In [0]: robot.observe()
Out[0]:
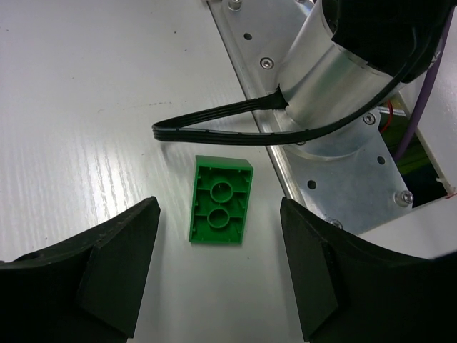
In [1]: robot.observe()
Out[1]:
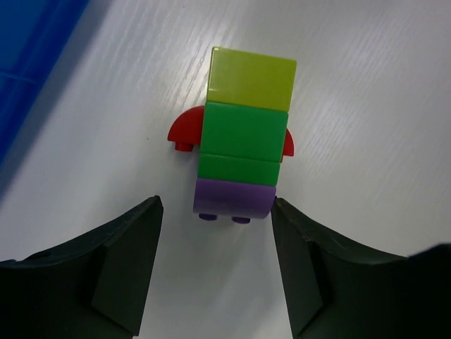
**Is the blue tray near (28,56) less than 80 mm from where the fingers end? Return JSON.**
{"estimate": false}

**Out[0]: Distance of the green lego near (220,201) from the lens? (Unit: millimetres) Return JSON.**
{"estimate_mm": 159}

